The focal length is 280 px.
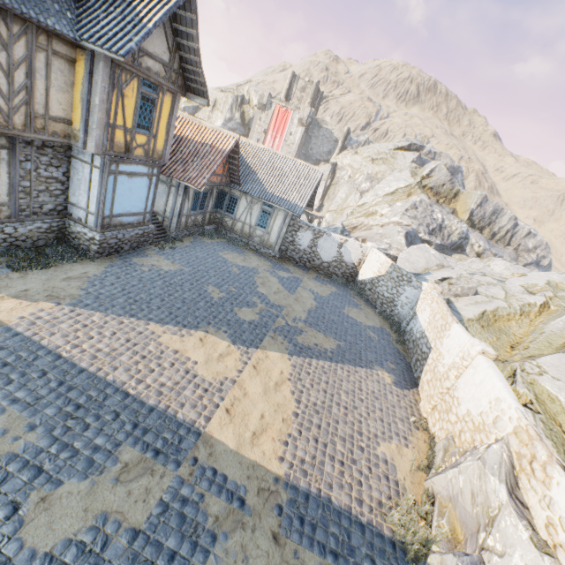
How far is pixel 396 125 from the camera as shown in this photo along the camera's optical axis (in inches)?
3007

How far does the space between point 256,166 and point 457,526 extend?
19412 millimetres

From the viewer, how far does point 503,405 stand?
7.13 meters

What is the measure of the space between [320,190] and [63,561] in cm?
4884

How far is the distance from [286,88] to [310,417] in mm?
56900

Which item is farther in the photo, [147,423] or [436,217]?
[436,217]

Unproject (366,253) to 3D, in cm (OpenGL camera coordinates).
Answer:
(592, 201, -1983)

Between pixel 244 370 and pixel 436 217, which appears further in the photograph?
pixel 436 217

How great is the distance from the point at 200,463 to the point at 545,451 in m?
7.04

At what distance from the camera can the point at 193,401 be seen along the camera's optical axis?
23.8ft

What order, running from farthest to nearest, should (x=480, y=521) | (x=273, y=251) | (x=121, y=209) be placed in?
(x=273, y=251) > (x=121, y=209) > (x=480, y=521)

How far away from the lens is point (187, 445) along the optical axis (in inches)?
244

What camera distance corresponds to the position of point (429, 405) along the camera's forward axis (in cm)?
1001

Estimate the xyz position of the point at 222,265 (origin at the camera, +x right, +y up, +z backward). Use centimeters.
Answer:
(-326, 94, -1545)

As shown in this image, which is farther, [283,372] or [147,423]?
[283,372]

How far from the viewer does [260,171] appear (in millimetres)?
19047

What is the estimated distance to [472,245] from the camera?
98.9 feet

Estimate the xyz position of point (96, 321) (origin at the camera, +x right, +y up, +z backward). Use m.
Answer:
(-5.56, -1.17, -8.45)

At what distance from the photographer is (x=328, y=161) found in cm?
5022

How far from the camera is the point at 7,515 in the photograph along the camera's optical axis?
14.1 ft

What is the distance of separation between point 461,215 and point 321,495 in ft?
120

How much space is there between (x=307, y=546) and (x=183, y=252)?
42.7 ft

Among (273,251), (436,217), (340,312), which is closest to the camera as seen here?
(340,312)
